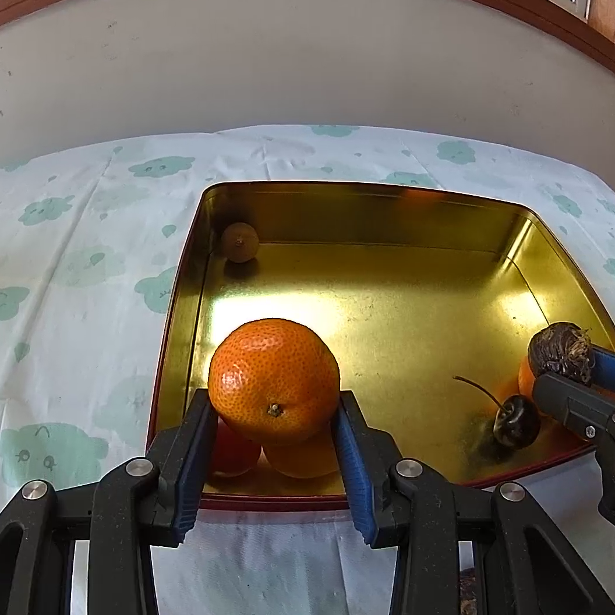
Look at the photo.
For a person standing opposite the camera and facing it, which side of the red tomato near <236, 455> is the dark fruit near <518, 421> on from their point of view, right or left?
left

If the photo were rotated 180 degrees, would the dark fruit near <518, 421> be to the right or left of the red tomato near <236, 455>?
left

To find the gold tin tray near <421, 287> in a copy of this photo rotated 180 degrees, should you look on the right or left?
left

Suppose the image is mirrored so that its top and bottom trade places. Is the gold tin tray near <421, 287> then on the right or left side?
right

